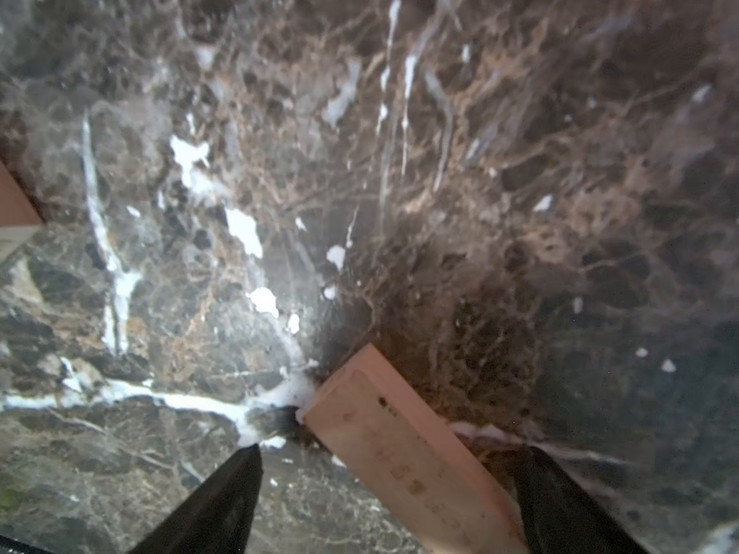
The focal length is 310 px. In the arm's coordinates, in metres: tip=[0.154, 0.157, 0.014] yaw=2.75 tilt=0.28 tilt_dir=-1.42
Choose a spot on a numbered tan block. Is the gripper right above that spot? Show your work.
Numbered tan block: pixel (407, 445)
Spot straight below the gripper: (387, 462)
Gap right in the image ≈ 0.006 m
Gap up in the image ≈ 0.011 m
Image right, in the arm's axes = (cos(yaw), sin(yaw)) = (cos(2.75), sin(2.75)) = (-0.924, 0.382)
Image up, in the arm's axes = (-sin(yaw), cos(yaw)) = (-0.382, -0.924)
Move = gap right × image right + gap up × image up = 0.006 × (-0.924, 0.382) + 0.011 × (-0.382, -0.924) = (-0.010, -0.008) m
Goal = tip + move = (0.154, 0.157) + (-0.010, -0.008) = (0.144, 0.149) m
Length of the move = √((-0.010)² + (-0.008)²) = 0.013 m
Lined up (within 0.02 m)? 0.013 < 0.02, so yes
